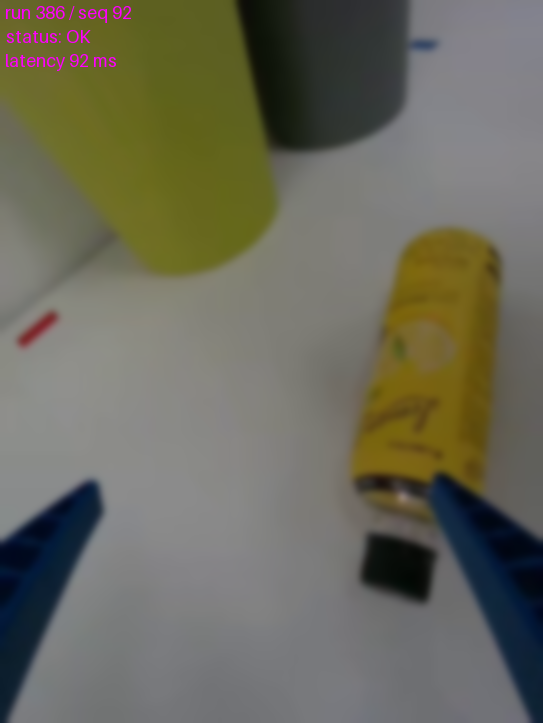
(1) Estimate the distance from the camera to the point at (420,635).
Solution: 20.2 cm
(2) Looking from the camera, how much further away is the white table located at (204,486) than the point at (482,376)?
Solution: 6.6 cm
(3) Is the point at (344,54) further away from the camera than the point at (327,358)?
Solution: yes
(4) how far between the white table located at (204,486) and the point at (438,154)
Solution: 36.8 cm
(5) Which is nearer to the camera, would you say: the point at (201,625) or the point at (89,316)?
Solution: the point at (201,625)
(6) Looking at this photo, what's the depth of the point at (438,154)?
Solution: 41.8 cm
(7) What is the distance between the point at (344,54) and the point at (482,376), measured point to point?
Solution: 34.2 cm
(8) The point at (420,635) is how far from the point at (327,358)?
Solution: 17.4 cm
